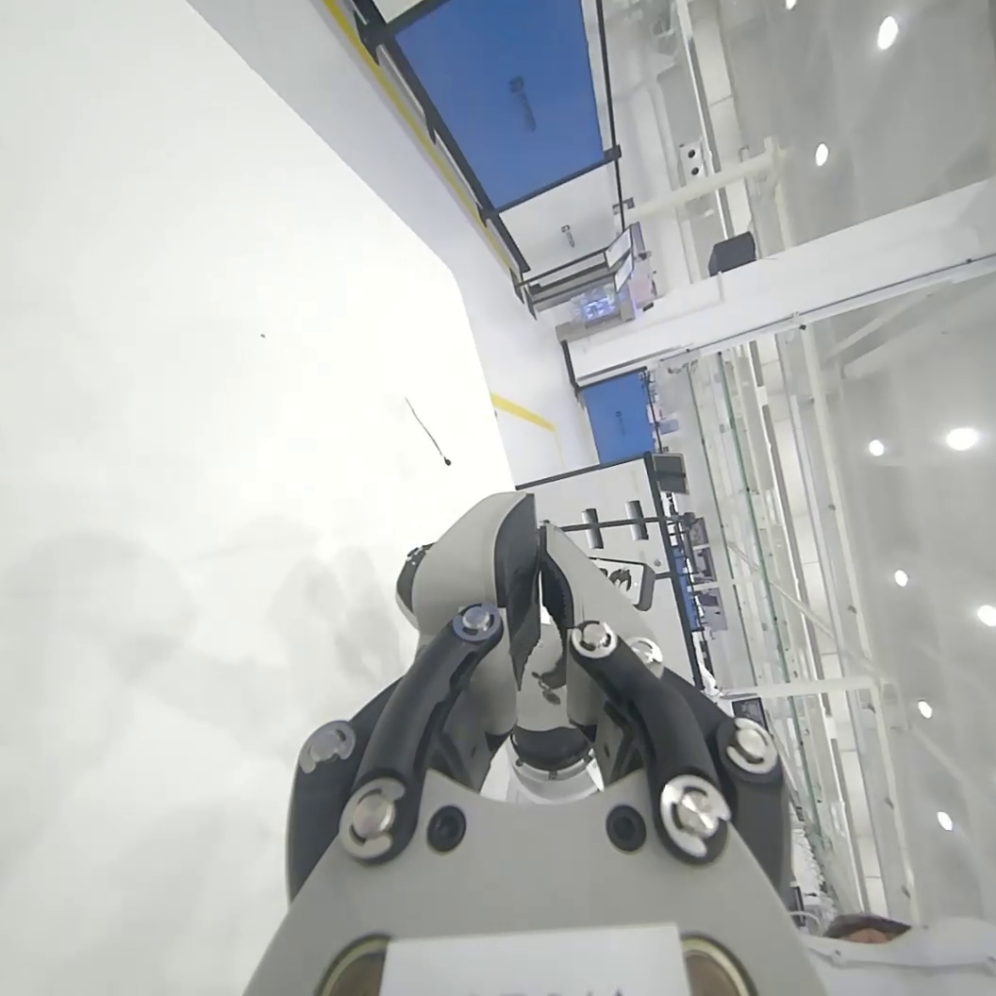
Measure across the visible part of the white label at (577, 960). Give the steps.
Real size ≈ 3.2 cm
Opposite edges: (386, 960), (682, 960)
Size in pixels = 682 − 386 = 296 px
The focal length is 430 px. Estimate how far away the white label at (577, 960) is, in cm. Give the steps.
Distance = focal length × real size ÷ size in pixels = 430 × 3.2 ÷ 296 = 4.6 cm
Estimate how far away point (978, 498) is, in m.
2.638
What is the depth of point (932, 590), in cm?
315.4
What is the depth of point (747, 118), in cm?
331.2
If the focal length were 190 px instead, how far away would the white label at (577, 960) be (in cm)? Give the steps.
Distance = focal length × real size ÷ size in pixels = 190 × 3.2 ÷ 296 = 2.1 cm
